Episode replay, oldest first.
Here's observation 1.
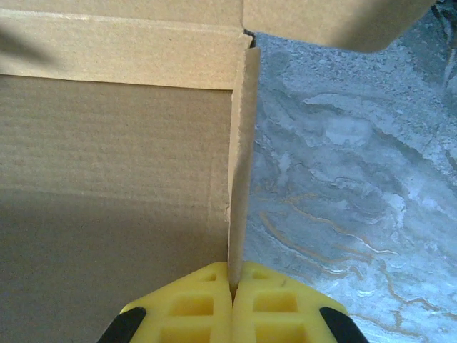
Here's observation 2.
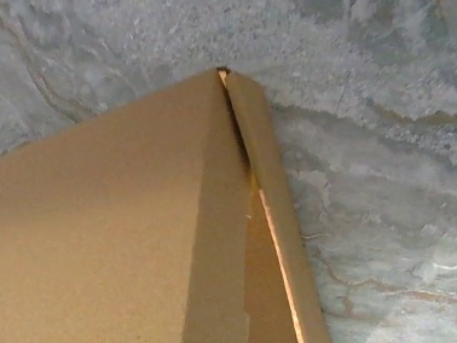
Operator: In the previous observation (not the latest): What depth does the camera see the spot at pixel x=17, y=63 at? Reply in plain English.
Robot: It's 113 mm away.
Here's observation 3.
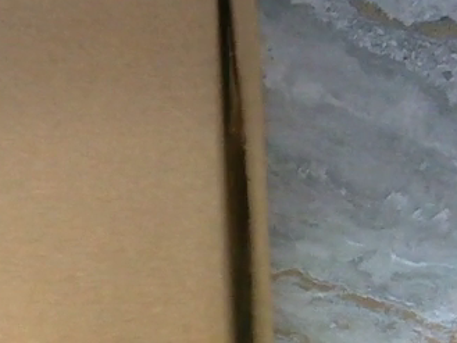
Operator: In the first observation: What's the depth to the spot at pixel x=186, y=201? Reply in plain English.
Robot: I'd say 119 mm.
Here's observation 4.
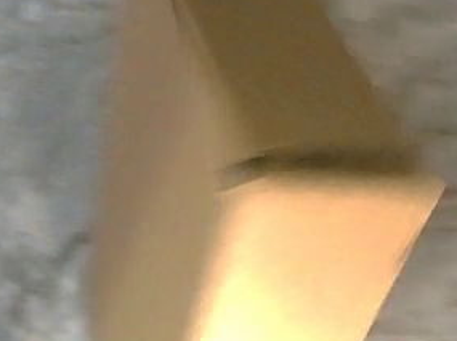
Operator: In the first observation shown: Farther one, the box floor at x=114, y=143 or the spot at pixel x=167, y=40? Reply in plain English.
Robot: The box floor at x=114, y=143, by depth.
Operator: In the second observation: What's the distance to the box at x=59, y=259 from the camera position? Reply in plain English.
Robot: 163 mm or so.
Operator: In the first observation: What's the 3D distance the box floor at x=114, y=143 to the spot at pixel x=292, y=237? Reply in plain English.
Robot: 93 mm
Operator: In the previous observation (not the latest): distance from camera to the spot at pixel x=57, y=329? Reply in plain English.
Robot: It's about 148 mm away.
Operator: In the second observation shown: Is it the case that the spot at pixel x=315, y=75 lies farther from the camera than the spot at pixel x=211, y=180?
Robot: yes
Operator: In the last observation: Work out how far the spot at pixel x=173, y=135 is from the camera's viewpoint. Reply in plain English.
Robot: Somewhere near 159 mm.
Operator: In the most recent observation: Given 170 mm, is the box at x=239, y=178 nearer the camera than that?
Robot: yes
